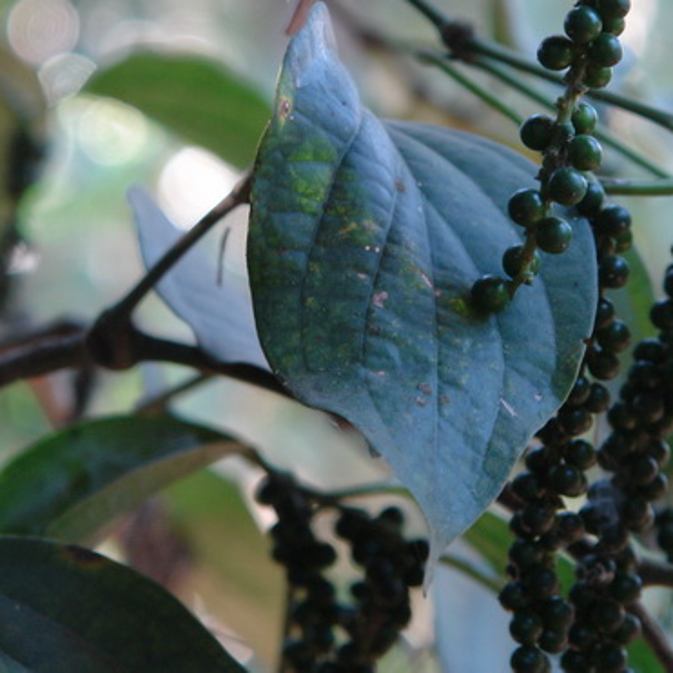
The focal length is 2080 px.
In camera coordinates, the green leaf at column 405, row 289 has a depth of 449 mm.
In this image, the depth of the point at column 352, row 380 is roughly 426 mm.
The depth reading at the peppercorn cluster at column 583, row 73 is 448 mm.
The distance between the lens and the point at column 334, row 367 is 428 mm.
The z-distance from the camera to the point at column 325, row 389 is 422 mm.
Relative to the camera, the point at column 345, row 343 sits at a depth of 433 mm.
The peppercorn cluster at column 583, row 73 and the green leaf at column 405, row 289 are 60 mm apart.
